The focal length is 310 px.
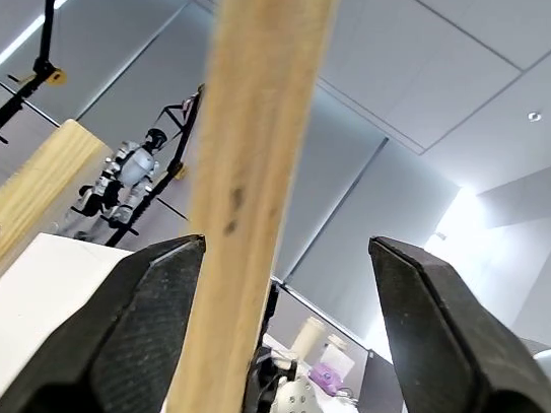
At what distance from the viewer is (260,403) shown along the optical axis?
27.9 centimetres

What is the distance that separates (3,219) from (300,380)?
0.288 m

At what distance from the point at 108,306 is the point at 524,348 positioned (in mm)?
75

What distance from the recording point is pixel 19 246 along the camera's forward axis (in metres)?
0.230

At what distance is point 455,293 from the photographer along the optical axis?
6.0 cm

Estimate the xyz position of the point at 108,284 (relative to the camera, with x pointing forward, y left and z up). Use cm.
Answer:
(6.6, 3.5, -1.6)

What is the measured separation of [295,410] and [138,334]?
29.7 cm

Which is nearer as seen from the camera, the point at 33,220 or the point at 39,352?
the point at 39,352

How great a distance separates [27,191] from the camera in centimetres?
23.4

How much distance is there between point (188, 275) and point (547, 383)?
0.080 metres

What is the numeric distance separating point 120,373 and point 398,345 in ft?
0.205

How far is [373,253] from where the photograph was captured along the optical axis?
0.307ft

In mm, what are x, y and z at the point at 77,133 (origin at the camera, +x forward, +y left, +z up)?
(254, 153, 56)

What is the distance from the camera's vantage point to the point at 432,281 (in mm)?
63

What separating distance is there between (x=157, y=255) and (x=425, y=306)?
6.1 cm

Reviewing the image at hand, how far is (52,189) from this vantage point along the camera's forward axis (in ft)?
0.782

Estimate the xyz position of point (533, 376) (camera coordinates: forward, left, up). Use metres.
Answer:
(0.045, -0.040, -0.027)

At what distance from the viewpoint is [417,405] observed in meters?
0.064

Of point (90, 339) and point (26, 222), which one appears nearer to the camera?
point (90, 339)

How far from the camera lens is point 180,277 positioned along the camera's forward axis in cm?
8.2
